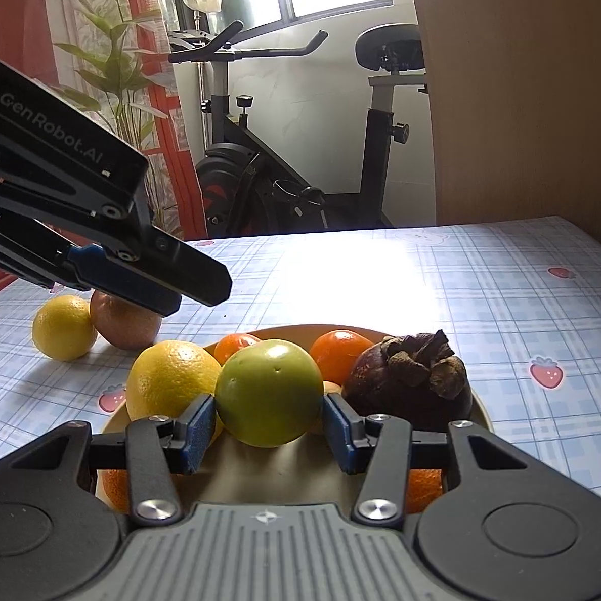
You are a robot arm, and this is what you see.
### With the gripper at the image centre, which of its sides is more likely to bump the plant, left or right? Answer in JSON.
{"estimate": "left"}

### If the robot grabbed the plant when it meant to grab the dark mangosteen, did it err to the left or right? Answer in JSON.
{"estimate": "left"}

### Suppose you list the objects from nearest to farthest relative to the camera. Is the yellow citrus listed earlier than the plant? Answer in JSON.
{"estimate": "yes"}

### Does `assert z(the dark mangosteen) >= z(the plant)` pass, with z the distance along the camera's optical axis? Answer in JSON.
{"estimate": "no"}

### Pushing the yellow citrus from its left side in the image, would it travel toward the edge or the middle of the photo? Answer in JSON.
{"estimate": "the middle"}

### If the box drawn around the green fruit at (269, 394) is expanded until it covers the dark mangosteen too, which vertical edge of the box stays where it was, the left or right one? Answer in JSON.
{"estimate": "left"}

